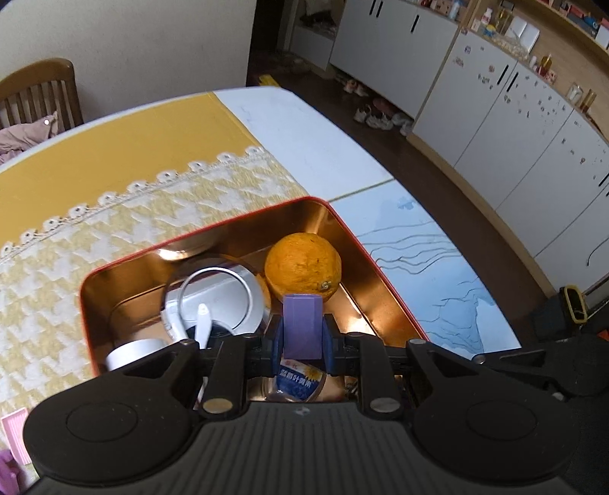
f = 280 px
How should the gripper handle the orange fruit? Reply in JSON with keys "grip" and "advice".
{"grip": "gentle", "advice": "Close the jaws slowly around the middle and stop at light contact so the fruit isn't bruised and doesn't roll away."}
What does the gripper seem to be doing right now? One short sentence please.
It seems to be picking up a purple block from the tray or putting it down there.
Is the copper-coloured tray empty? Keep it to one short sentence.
No, there are several things in the tray.
Now find how far the white table near 305,145 is from the purple block near 302,324.
0.272 metres
